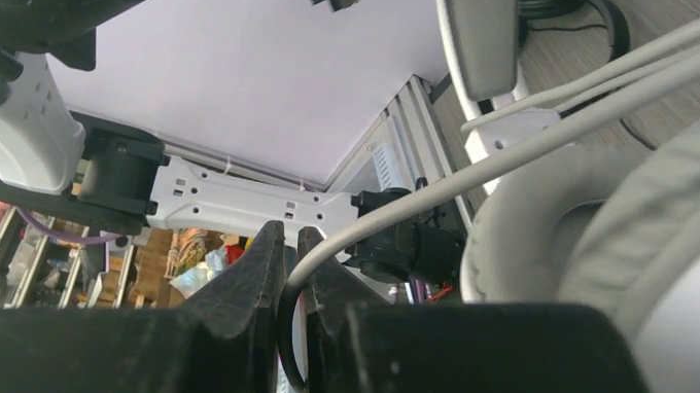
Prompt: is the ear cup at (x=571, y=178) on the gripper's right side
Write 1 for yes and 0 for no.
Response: 1

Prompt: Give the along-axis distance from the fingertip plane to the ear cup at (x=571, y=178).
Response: 0.9in along the approach axis.

